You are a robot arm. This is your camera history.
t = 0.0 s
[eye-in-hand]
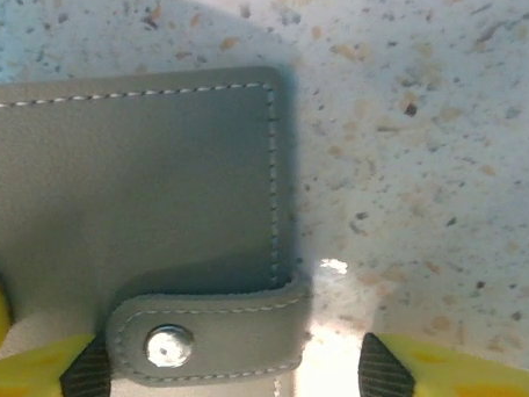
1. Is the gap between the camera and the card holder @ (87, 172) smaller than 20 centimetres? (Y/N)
Y
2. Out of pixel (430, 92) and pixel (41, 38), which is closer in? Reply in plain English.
When pixel (430, 92) and pixel (41, 38) are compared by distance to the camera, the closer is pixel (430, 92).
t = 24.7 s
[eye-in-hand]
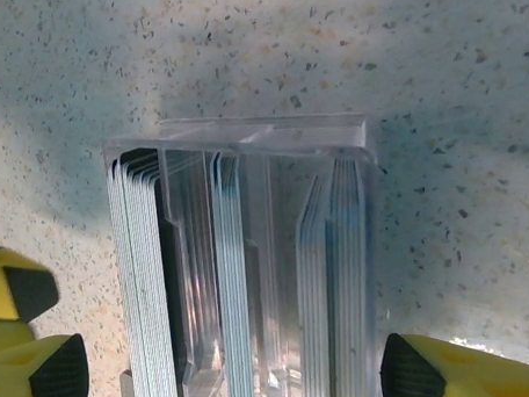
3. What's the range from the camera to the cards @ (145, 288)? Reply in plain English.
The depth at the cards @ (145, 288) is 13.8 centimetres.
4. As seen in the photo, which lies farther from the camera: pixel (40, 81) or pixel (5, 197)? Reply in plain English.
Between pixel (40, 81) and pixel (5, 197), the one lying at greater depth is pixel (5, 197).
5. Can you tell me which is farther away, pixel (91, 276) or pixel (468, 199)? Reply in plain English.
Of pixel (91, 276) and pixel (468, 199), the one sitting further away is pixel (91, 276).
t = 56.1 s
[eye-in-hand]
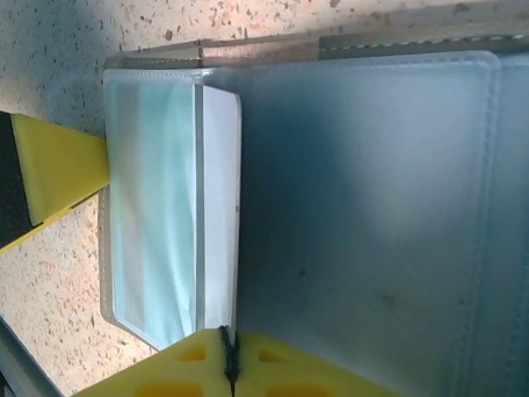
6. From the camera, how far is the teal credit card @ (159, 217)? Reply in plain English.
The z-distance from the camera to the teal credit card @ (159, 217) is 14.2 centimetres.
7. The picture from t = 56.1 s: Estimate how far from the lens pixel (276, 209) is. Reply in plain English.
In camera coordinates, pixel (276, 209) has a depth of 11.1 centimetres.
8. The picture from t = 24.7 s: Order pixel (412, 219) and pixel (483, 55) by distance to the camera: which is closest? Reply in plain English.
Of pixel (412, 219) and pixel (483, 55), the shallower in depth is pixel (483, 55).
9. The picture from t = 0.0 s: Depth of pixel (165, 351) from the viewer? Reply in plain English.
Pixel (165, 351) is at a depth of 8.9 centimetres.
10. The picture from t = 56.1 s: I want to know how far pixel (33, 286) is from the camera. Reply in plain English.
The distance between the lens and pixel (33, 286) is 26.3 centimetres.
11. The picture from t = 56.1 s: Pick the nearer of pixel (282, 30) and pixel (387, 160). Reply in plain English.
In the comparison between pixel (282, 30) and pixel (387, 160), the closer to the camera is pixel (387, 160).
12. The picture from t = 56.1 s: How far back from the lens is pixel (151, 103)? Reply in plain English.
The depth at pixel (151, 103) is 13.8 centimetres.
